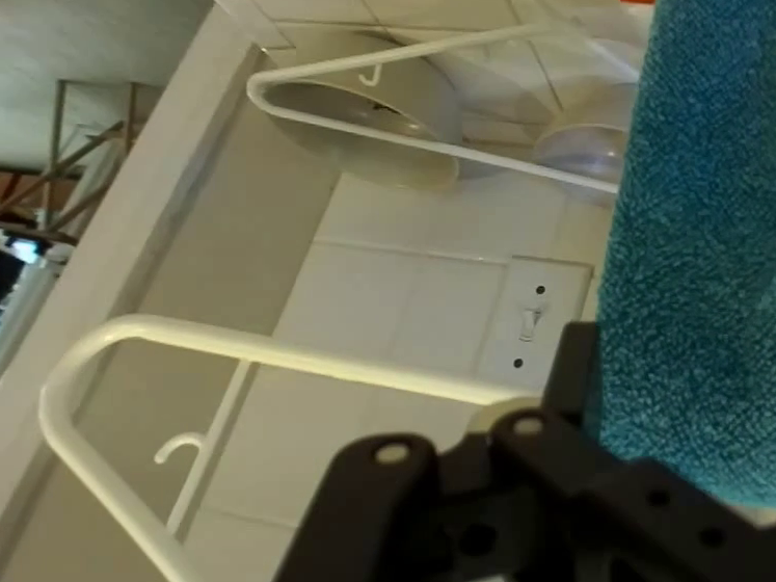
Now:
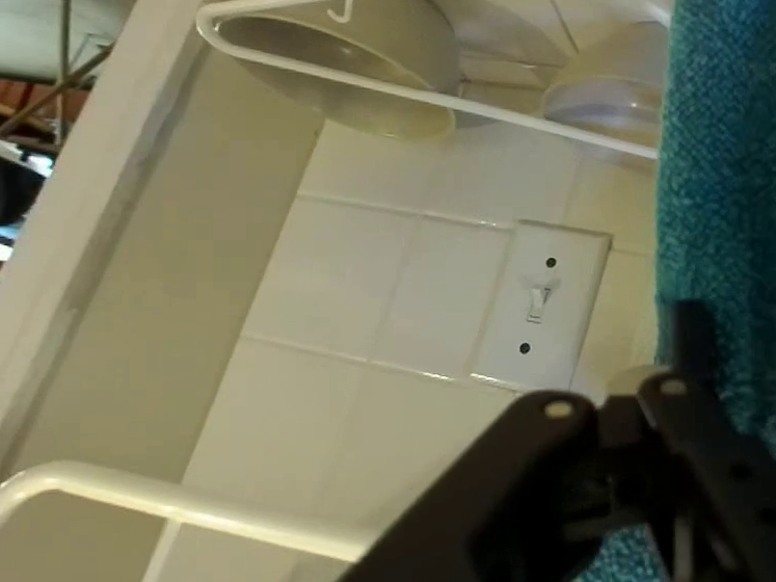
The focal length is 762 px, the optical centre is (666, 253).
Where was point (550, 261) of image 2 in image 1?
[539, 288]
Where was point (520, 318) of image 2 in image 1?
[515, 338]
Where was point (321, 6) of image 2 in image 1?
[354, 72]
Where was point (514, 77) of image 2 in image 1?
[508, 135]
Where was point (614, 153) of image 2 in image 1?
[594, 193]
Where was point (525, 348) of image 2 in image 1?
[518, 363]
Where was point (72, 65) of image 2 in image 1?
[60, 155]
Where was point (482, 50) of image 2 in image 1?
[481, 112]
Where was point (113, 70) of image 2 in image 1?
[148, 139]
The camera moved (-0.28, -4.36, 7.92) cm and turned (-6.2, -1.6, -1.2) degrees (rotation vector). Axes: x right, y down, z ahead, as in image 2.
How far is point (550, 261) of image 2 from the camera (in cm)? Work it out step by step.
Same point in image 1: (539, 288)
Lens distortion: small
Without the rotation = (539, 288) rotated by (6.2, 1.6, 1.2) degrees = (561, 203)
Disparity in y = 203 − 261 = -58 px
Pixels from centre = 203 − 253 = -50 px
Depth = (focal length × move down − pixels from centre × move ahead) ÷ disparity = (762 × (-4.36) − (-50) × 7.92) ÷ (-58) = (-3322.32 − (-396)) ÷ (-58) = -2926.32 ÷ (-58) = 50.5 cm
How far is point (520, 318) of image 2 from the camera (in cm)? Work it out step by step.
Same point in image 1: (515, 338)
Lens distortion: small
Without the rotation = (515, 338) rotated by (6.2, 1.6, 1.2) degrees = (537, 252)
Disparity in y = 252 − 318 = -66 px
Pixels from centre = 252 − 253 = -1 px
Depth = (focal length × move down − pixels from centre × move ahead) ÷ disparity = (762 × (-4.36) − (-1) × 7.92) ÷ (-66) = (-3322.32 − (-7.92)) ÷ (-66) = -3314.4 ÷ (-66) = 50.2 cm
